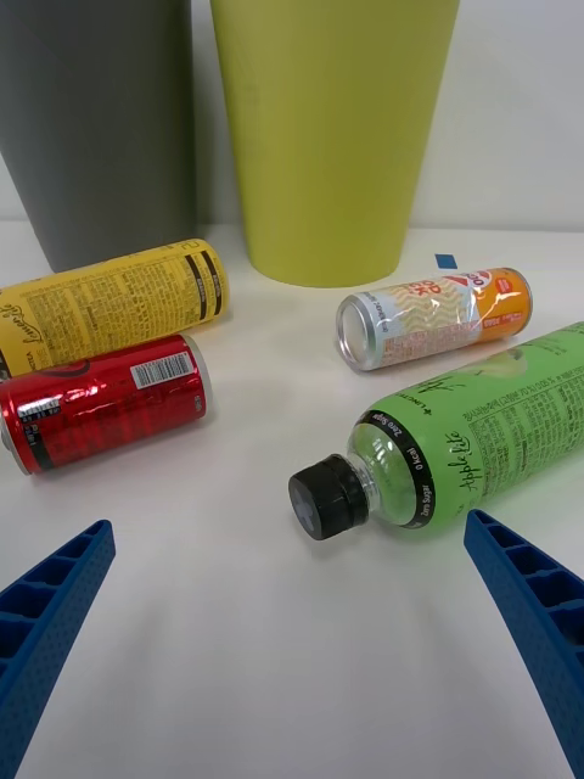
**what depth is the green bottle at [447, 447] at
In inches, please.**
7.7in

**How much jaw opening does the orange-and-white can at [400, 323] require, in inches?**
2.0in

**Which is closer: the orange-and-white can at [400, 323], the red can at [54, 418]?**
the red can

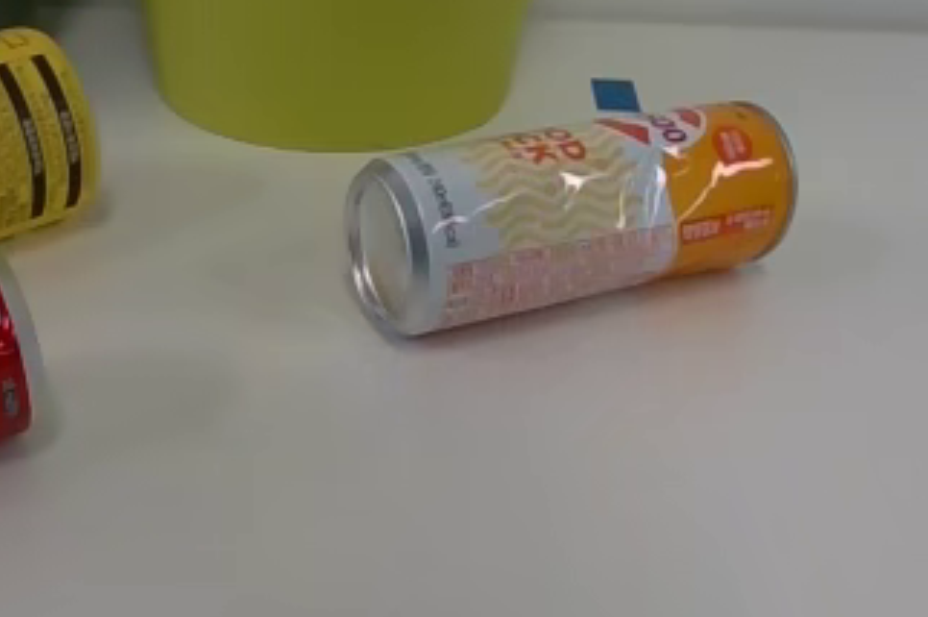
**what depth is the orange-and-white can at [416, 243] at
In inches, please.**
12.3in

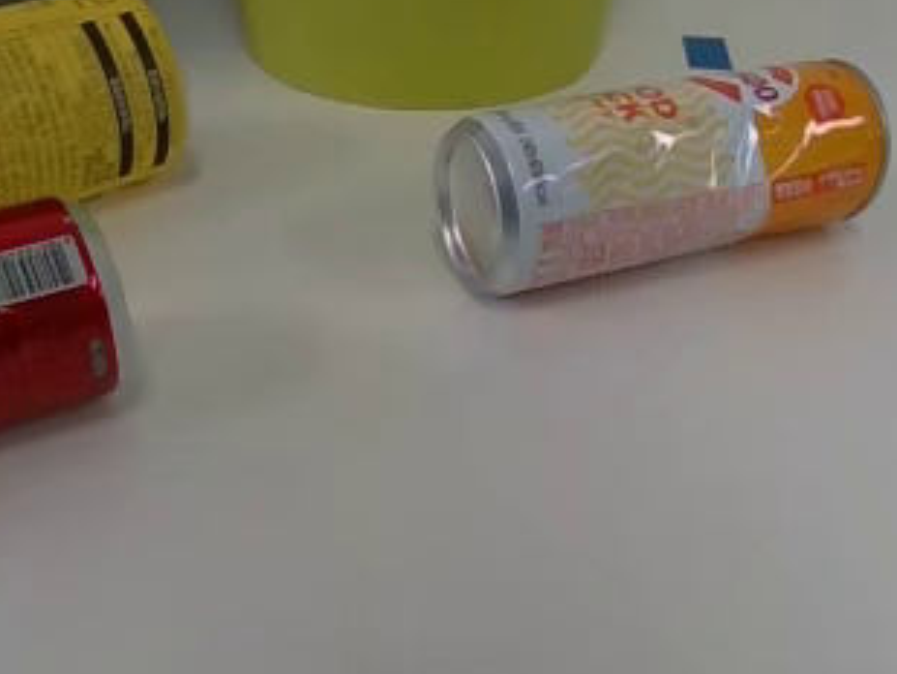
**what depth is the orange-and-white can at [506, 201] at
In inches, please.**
12.3in

